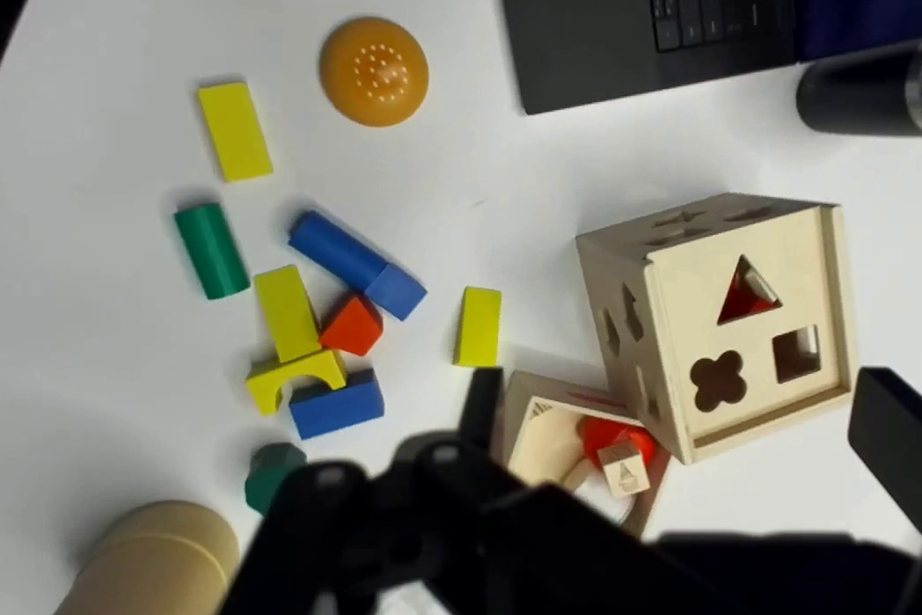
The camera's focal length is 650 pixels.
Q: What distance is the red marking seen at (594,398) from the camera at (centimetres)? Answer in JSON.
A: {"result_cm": 52.2}
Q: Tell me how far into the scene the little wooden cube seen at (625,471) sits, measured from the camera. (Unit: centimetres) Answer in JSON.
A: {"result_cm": 49.8}
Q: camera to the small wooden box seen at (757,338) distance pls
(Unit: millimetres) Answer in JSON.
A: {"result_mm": 444}
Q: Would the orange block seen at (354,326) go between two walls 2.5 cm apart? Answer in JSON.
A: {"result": false}
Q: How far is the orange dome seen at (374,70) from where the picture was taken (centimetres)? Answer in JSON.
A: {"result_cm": 42.2}
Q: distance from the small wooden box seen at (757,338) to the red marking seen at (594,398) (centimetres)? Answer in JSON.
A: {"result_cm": 14.2}
